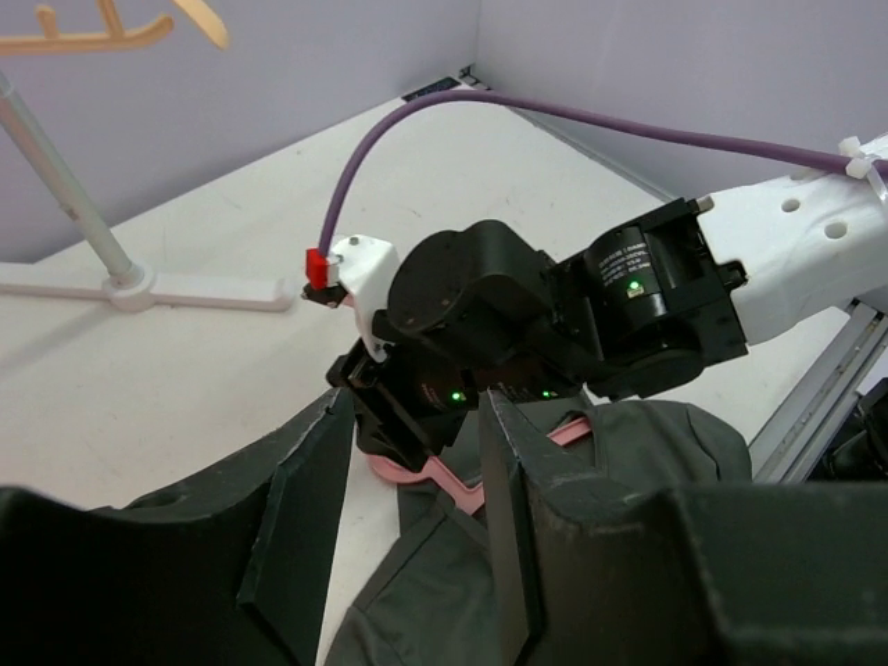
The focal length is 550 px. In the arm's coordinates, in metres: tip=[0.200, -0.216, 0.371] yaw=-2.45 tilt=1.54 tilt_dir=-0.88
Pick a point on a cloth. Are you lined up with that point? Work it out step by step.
Cloth: at (423, 611)
Going straight down, the gripper lands at: (402, 629)
Error right in the picture: about 0.016 m
Error up in the picture: about 0.014 m
Picture right, in the arm's axes = (cos(yaw), sin(yaw)) = (cos(-2.45), sin(-2.45)) = (-0.770, -0.638)
Picture up, in the arm's axes = (-sin(yaw), cos(yaw)) = (0.638, -0.770)
Move = error right * picture right + error up * picture up = 0.016 * (-0.770, -0.638) + 0.014 * (0.638, -0.770) = (-0.003, -0.021) m
New position = tip + move = (0.200, -0.216) + (-0.003, -0.021) = (0.197, -0.237) m
Length of the move = sqrt((-0.003)^2 + (-0.021)^2) = 0.021 m
Lined up (within 0.02 m)? 0.021 >= 0.02, so no
